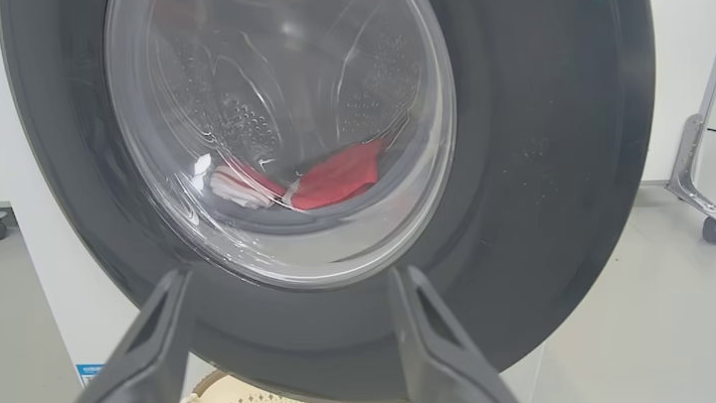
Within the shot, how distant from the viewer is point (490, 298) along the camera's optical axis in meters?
0.319

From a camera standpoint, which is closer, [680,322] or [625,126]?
[625,126]

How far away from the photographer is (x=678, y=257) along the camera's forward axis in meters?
1.114

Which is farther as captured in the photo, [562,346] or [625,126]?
[562,346]

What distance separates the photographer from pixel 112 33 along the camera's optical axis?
0.409m

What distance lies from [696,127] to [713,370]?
24.52 inches

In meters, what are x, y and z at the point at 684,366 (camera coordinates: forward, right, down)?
(0.815, 0.506, 0.258)

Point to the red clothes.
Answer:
(339,174)

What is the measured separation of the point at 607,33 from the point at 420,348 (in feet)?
0.690

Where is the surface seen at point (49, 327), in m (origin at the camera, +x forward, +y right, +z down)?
(0.851, -0.583, 0.241)

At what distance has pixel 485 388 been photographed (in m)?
0.075

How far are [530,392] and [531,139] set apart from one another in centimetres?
48.6

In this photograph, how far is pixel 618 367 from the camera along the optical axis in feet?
2.653

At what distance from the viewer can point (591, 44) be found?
9.71 inches

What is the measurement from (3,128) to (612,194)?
0.505m

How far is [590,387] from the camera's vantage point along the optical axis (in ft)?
2.511

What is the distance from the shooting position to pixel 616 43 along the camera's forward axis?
239mm
